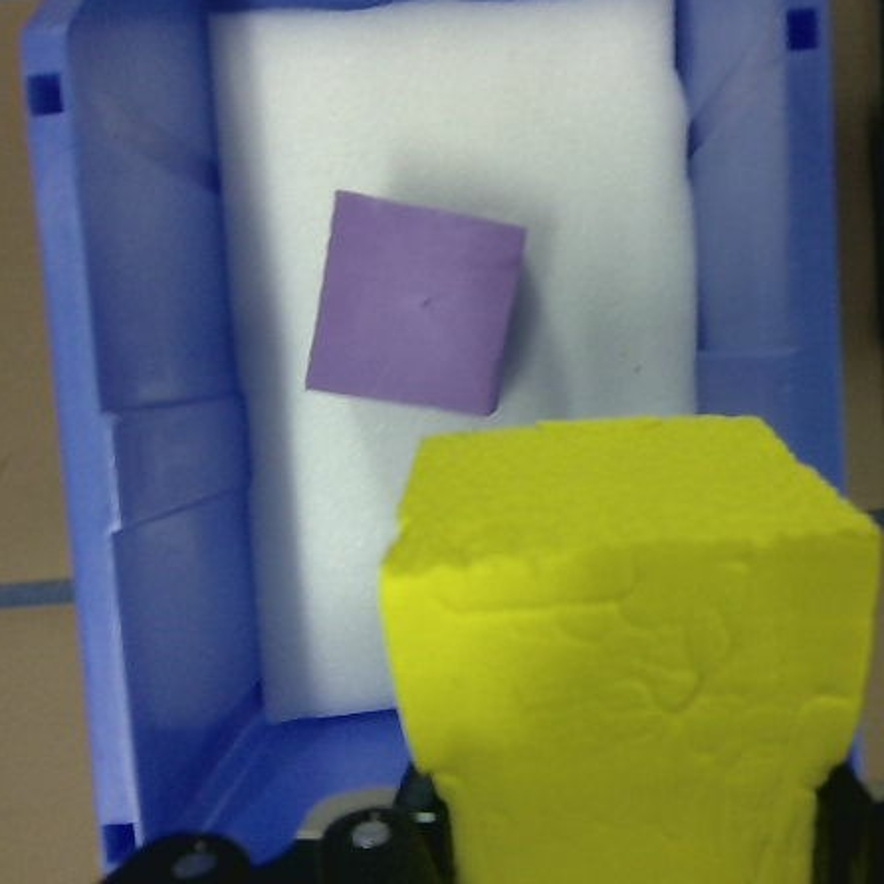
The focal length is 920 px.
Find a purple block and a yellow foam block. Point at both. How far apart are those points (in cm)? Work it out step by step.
Purple block: pixel (419, 294), depth ≈ 27.9 cm
Yellow foam block: pixel (629, 605), depth ≈ 11.1 cm
Difference in the image plane ≈ 7.6 cm
Depth difference = 27.9 - 11.1 = 16.8 cm
Total distance = √(difference in the image plane² + depth difference²) = √(7.6² + 16.8²) = 18.4 cm
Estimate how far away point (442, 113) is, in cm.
33.7
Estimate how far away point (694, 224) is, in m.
0.339
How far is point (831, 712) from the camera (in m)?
0.117
